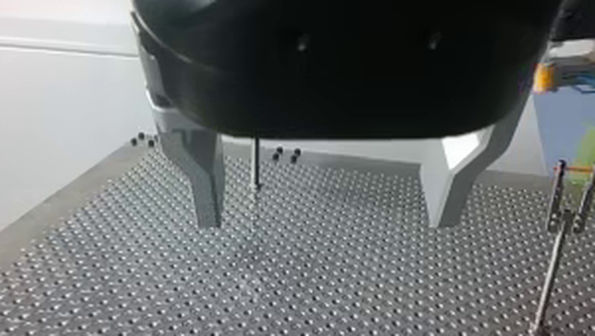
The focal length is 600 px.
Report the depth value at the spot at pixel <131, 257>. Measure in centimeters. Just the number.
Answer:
65.3
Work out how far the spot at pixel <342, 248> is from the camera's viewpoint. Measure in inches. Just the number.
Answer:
27.4
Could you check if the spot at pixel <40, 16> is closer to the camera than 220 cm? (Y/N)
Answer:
Y
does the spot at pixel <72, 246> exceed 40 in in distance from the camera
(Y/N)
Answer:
N
